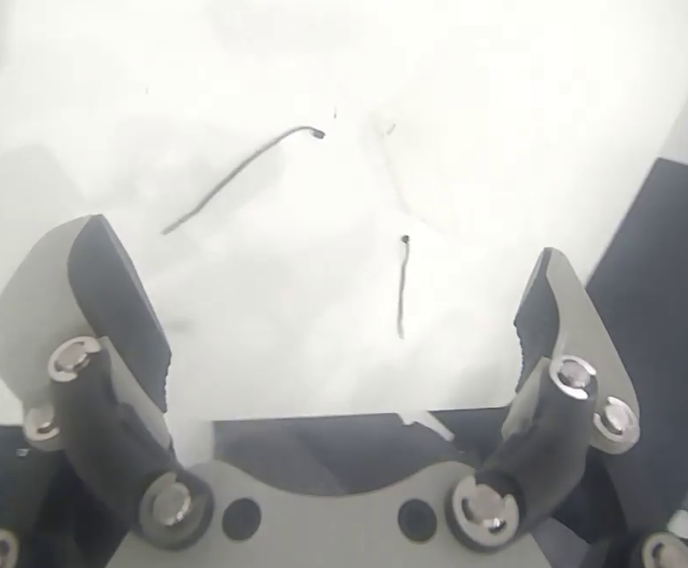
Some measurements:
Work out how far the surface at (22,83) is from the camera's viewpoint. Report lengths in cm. 12.9 cm
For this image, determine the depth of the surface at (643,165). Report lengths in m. 0.560 m
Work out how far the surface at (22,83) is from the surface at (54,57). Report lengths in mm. 14 mm
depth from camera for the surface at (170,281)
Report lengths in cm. 20.2 cm
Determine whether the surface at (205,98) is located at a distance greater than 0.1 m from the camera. yes
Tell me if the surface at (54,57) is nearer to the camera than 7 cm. no
